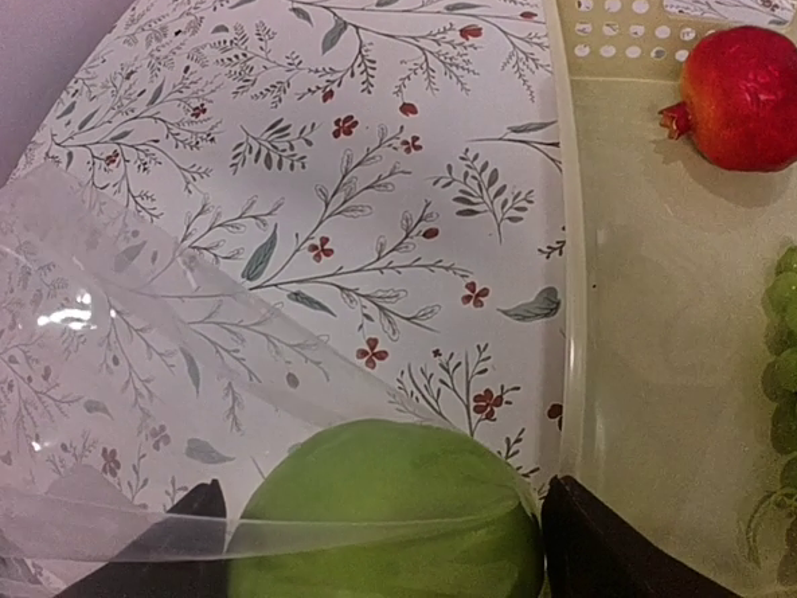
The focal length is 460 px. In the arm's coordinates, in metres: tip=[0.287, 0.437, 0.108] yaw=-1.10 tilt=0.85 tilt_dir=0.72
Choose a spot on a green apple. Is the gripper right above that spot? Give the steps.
Green apple: at (488, 500)
Where the gripper would land: (384, 507)
Gap right in the picture ≈ 0.023 m
Gap up in the picture ≈ 0.002 m
Picture right, in the arm's axes = (cos(yaw), sin(yaw)) = (cos(-1.10), sin(-1.10)) = (0.454, -0.891)
Picture up, in the arm's axes = (-sin(yaw), cos(yaw)) = (0.891, 0.454)
Move = gap right × picture right + gap up × picture up = 0.023 × (0.454, -0.891) + 0.002 × (0.891, 0.454) = (0.012, -0.020) m
New position = tip + move = (0.287, 0.437) + (0.012, -0.020) = (0.299, 0.417) m
Distance to move = √(0.012² + (-0.020)²) = 0.023 m
Lined up (within 0.02 m)? 0.023 ≥ 0.02, so no
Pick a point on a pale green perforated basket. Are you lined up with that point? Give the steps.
Pale green perforated basket: at (676, 238)
Where the gripper would land: (384, 507)
Gap right in the picture ≈ 0.119 m
Gap up in the picture ≈ 0.094 m
Picture right, in the arm's axes = (cos(yaw), sin(yaw)) = (cos(-1.10), sin(-1.10)) = (0.454, -0.891)
Picture up, in the arm's axes = (-sin(yaw), cos(yaw)) = (0.891, 0.454)
Move = gap right × picture right + gap up × picture up = 0.119 × (0.454, -0.891) + 0.094 × (0.891, 0.454) = (0.138, -0.063) m
New position = tip + move = (0.287, 0.437) + (0.138, -0.063) = (0.425, 0.374) m
Distance to move = √(0.138² + (-0.063)²) = 0.152 m
Lined up (within 0.02 m)? 0.152 ≥ 0.02, so no
